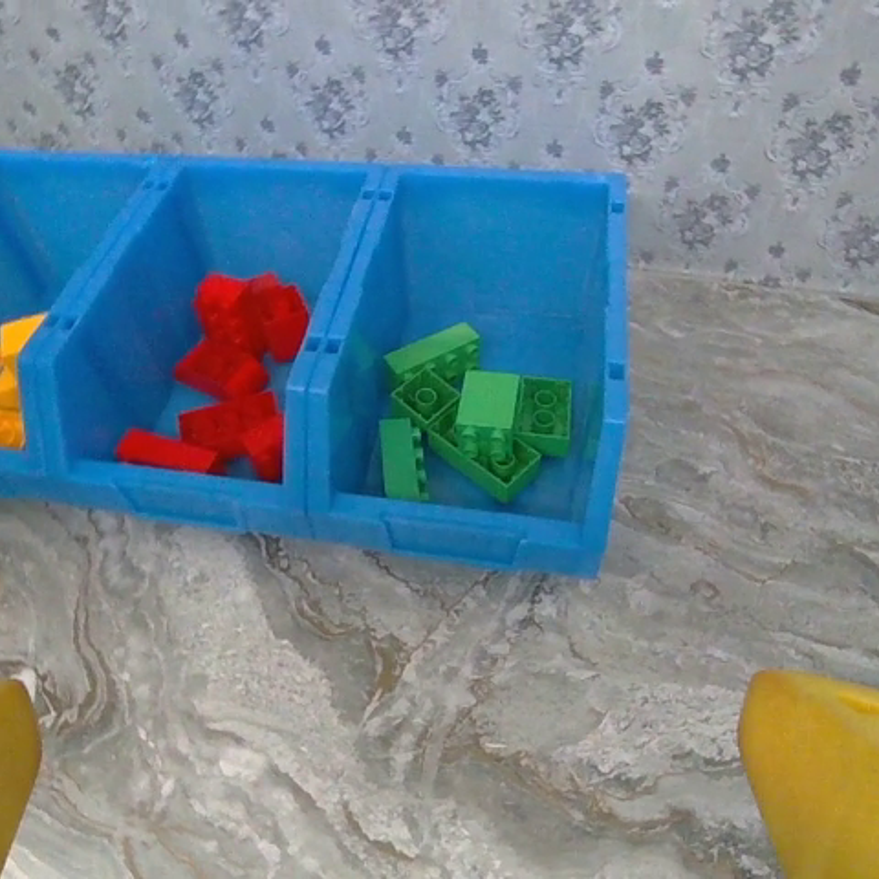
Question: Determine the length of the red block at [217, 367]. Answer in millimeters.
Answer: 60 mm

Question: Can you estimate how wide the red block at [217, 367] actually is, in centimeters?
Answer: 4 cm

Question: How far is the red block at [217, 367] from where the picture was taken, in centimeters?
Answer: 49 cm

